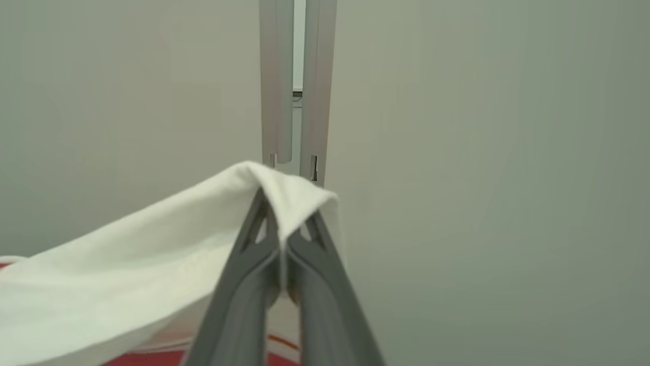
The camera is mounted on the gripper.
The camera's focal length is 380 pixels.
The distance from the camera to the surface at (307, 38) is 40.9 centimetres.
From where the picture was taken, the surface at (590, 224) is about 48.2 centimetres away.
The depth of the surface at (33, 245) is 53.6 centimetres.
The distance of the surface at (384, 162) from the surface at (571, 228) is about 22.8 centimetres.
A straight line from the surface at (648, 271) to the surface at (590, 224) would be 10.0 centimetres long.
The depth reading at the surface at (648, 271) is 50.3 centimetres.
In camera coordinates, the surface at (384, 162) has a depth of 46.6 centimetres.
